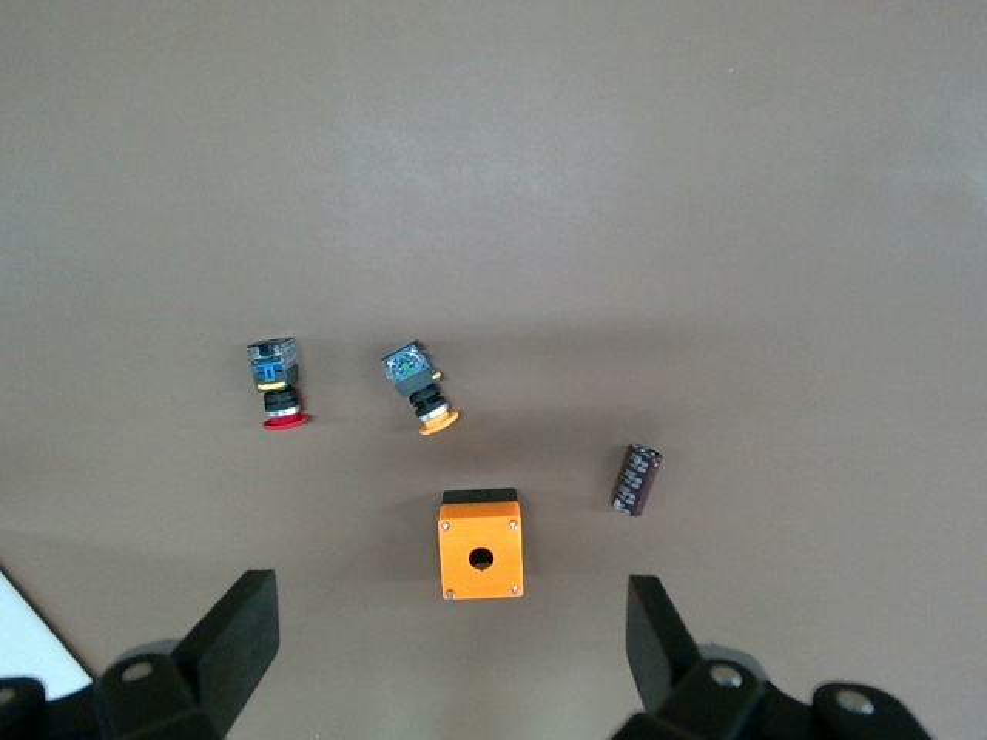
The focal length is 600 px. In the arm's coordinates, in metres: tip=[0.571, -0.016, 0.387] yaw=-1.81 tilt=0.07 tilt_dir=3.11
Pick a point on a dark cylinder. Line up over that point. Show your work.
Dark cylinder: at (639, 470)
Going straight down, the gripper lands at: (475, 360)
Error right in the picture ~ 0.149 m
Error up in the picture ~ -0.103 m
Picture right, in the arm's axes = (cos(yaw), sin(yaw)) = (cos(-1.81), sin(-1.81)) = (-0.237, -0.972)
Picture up, in the arm's axes = (-sin(yaw), cos(yaw)) = (0.972, -0.237)
Move = error right * picture right + error up * picture up = 0.149 * (-0.237, -0.972) + (-0.103) * (0.972, -0.237) = (-0.135, -0.120) m
Goal = tip + move = (0.571, -0.016) + (-0.135, -0.120) = (0.436, -0.136) m
Distance to move = sqrt((-0.135)**2 + (-0.120)**2) = 0.181 m
Lined up to begin with (within 0.02 m)? 0.181 >= 0.02, so no
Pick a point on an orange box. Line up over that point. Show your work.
Orange box: at (481, 558)
Going straight down, the gripper lands at: (475, 360)
Error right in the picture ~ 0.002 m
Error up in the picture ~ -0.179 m
Picture right, in the arm's axes = (cos(yaw), sin(yaw)) = (cos(-1.81), sin(-1.81)) = (-0.237, -0.972)
Picture up, in the arm's axes = (-sin(yaw), cos(yaw)) = (0.972, -0.237)
Move = error right * picture right + error up * picture up = 0.002 * (-0.237, -0.972) + (-0.179) * (0.972, -0.237) = (-0.174, 0.040) m
Goal = tip + move = (0.571, -0.016) + (-0.174, 0.040) = (0.397, 0.024) m
Distance to move = sqrt((-0.174)**2 + 0.040**2) = 0.179 m
Lined up to begin with (within 0.02 m)? 0.179 >= 0.02, so no
